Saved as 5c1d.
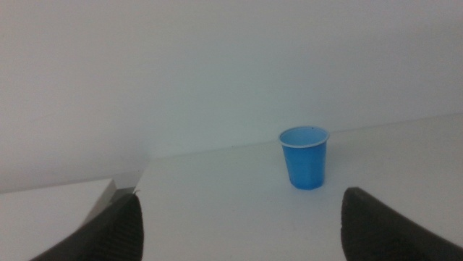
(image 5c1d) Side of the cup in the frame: right.
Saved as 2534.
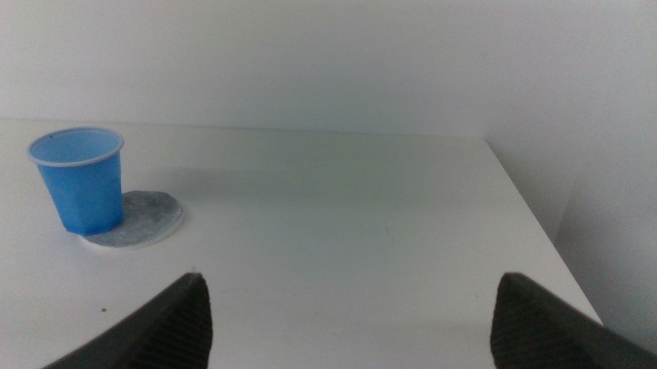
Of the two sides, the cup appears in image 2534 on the left.
